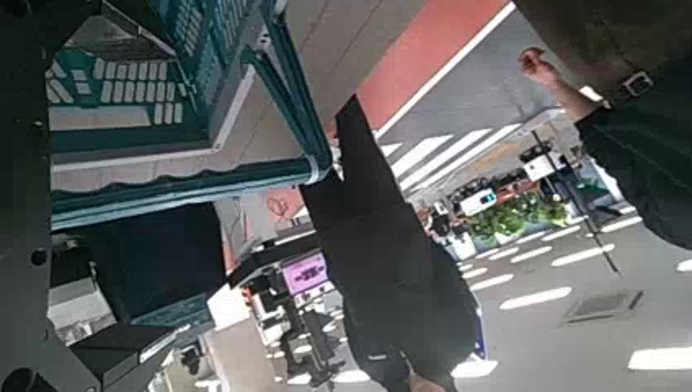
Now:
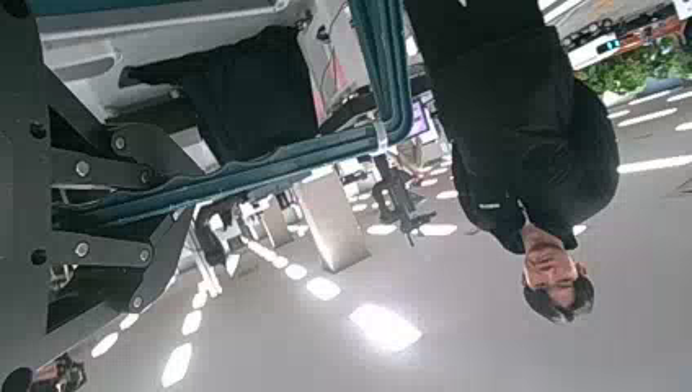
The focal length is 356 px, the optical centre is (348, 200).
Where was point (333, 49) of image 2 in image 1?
[243, 208]
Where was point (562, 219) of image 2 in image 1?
[439, 367]
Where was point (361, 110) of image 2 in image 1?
[267, 261]
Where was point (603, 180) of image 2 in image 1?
[466, 329]
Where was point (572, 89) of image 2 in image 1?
[429, 251]
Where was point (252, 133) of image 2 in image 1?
[154, 284]
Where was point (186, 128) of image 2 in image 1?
[77, 279]
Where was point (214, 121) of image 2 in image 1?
[113, 272]
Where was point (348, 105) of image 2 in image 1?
[255, 256]
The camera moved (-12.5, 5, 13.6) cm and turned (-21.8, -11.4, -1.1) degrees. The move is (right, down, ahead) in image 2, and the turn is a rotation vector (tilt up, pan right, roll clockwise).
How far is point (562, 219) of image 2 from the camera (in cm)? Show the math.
Match in image 1: (439, 367)
Lens distortion: small
With the camera's turn undone = (439, 367) rotated by (21.8, 11.4, 1.1) degrees = (505, 229)
Disparity in x = 505 − 562 = -57 px
Pixels from centre = 505 − 348 = 157 px
Depth = (focal length × move right − pixels from centre × move ahead) / disparity = (356 × (-12.5) − 157 × 13.6) / (-57) = (-4450 − 2135.2) / (-57) = -6585.2 / (-57) = 115.5 cm
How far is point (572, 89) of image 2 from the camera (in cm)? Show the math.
Match in image 1: (429, 251)
Lens distortion: small
With the camera's turn undone = (429, 251) rotated by (21.8, 11.4, 1.1) degrees = (512, 114)
Disparity in x = 512 − 572 = -60 px
Pixels from centre = 512 − 348 = 164 px
Depth = (focal length × move right − pixels from centre × move ahead) / disparity = (356 × (-12.5) − 164 × 13.6) / (-60) = (-4450 − 2230.4) / (-60) = -6680.4 / (-60) = 111.3 cm
